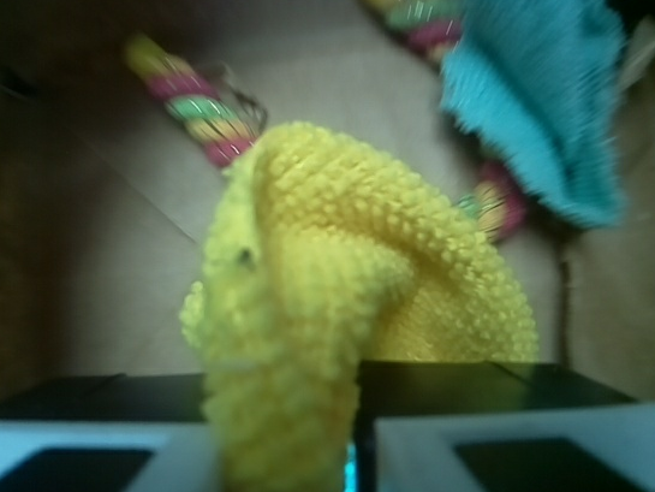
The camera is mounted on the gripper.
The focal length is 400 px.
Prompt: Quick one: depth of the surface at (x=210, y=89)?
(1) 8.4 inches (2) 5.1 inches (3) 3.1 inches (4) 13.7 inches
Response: (2) 5.1 inches

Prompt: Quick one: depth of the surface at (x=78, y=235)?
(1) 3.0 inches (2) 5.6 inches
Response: (2) 5.6 inches

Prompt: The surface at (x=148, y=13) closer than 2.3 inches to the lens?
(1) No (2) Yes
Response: (1) No

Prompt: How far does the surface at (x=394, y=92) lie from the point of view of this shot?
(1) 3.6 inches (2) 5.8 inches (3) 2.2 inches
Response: (2) 5.8 inches

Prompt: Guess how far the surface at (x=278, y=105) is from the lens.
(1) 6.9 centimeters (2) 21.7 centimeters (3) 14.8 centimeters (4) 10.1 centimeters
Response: (3) 14.8 centimeters

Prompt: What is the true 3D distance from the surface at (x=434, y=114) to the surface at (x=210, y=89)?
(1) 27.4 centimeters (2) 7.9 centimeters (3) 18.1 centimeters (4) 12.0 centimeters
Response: (2) 7.9 centimeters

